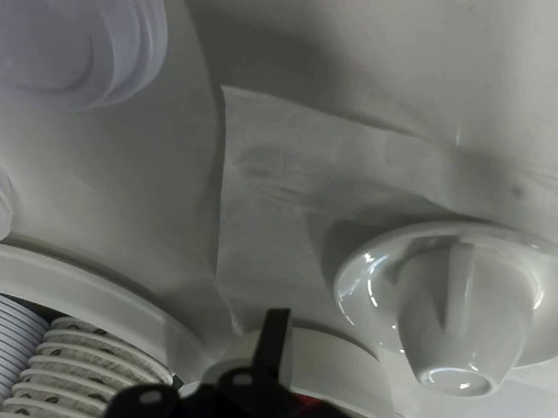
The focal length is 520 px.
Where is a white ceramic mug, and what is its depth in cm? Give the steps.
Location: (465, 287)
Edges: (398, 307), (526, 332)
Size in the image = sqrt((526 - 398)^2 + (332 - 307)^2) = 130 px
Real size: about 5.5 cm
Depth = focal length * real size / size in the image = 520 * 5.5 / 130 = 22.0 cm
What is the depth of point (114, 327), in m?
0.31
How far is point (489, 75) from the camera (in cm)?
16.1
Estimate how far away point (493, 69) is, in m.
0.16
